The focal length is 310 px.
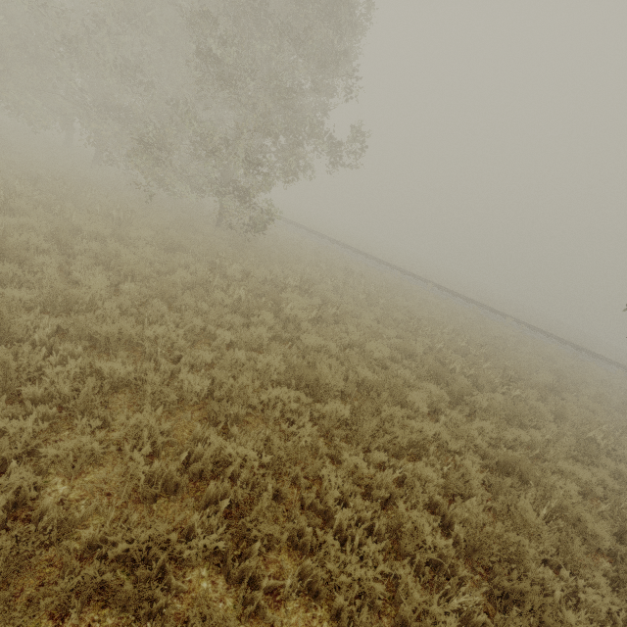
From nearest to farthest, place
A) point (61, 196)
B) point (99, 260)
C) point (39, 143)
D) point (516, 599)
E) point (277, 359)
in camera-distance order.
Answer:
point (516, 599), point (277, 359), point (99, 260), point (61, 196), point (39, 143)

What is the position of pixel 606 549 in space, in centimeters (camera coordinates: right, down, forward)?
(495, 397, 529)

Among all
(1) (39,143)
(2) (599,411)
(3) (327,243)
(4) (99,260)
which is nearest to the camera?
(4) (99,260)

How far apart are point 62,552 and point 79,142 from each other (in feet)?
107

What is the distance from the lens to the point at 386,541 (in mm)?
3697

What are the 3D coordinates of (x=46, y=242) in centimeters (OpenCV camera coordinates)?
(-642, -171, 754)

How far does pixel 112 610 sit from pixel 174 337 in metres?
3.64

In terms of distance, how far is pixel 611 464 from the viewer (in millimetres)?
7742

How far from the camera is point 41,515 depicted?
2.83 metres

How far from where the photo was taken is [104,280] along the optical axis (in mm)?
6980

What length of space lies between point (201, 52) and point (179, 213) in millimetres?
7483

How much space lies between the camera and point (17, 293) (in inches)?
204

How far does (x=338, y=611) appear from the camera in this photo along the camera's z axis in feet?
10.1

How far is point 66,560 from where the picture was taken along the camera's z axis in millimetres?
2506

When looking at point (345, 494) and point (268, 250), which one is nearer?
point (345, 494)

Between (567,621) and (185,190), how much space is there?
48.3 ft

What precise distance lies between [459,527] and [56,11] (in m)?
18.2

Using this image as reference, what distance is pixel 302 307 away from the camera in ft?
34.8

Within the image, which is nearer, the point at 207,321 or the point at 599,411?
the point at 207,321

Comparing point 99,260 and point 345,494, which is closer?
point 345,494

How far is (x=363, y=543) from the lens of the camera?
12.1 feet

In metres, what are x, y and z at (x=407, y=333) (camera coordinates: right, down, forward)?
(3.39, 0.73, 11.34)
